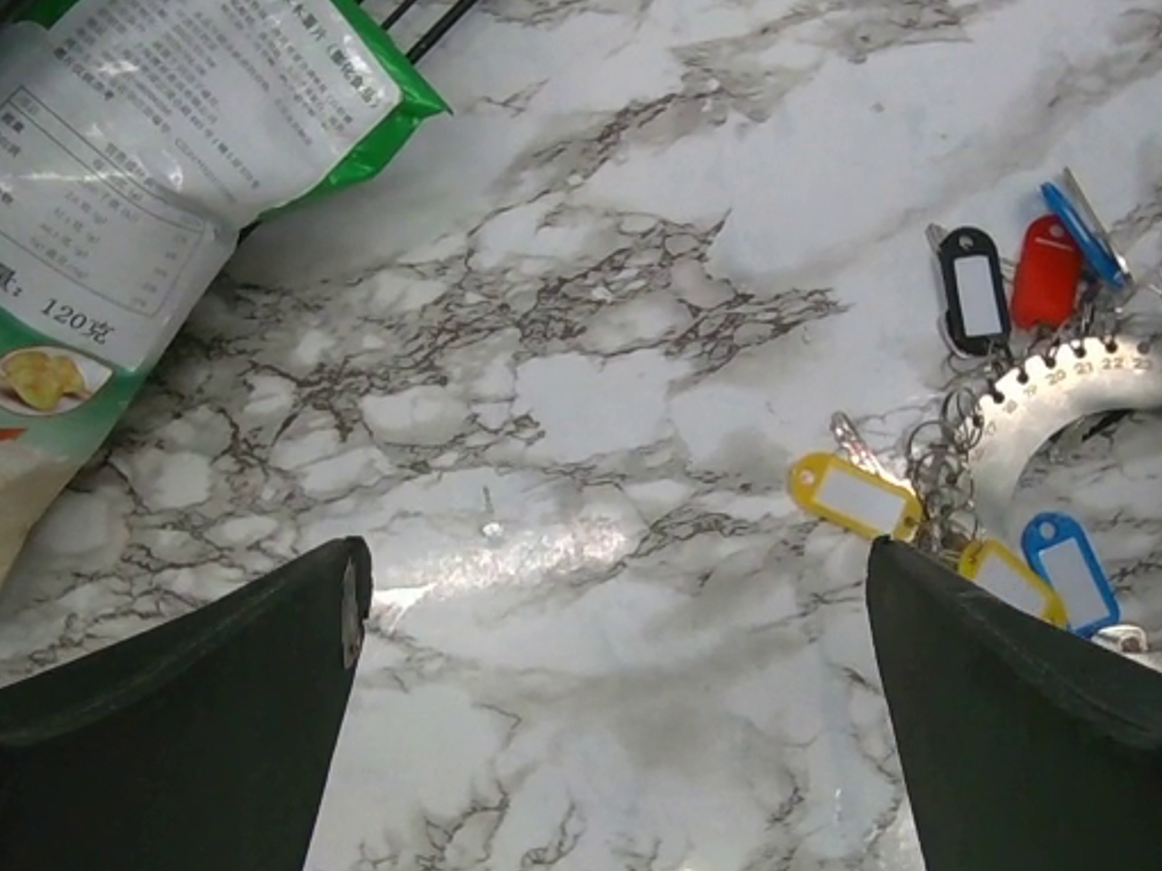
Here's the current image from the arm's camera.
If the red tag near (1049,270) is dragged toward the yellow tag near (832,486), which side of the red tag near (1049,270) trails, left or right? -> right
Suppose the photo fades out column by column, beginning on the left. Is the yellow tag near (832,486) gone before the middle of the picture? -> no
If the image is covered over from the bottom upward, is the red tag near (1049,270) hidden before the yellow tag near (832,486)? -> no
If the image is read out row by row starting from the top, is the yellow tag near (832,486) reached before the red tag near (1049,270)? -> no
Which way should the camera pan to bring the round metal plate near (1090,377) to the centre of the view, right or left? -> right
